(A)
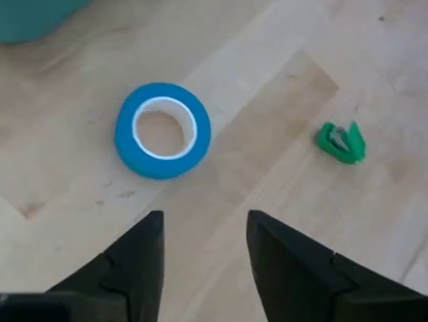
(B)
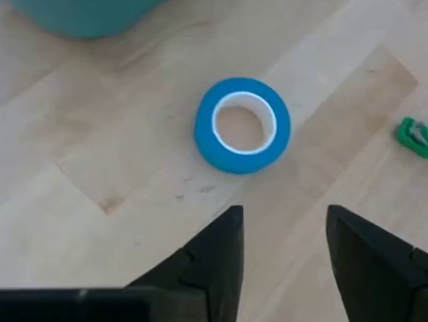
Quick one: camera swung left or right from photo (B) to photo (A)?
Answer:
right
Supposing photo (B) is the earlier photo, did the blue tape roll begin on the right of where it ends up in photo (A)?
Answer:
yes
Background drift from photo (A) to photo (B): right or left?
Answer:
right
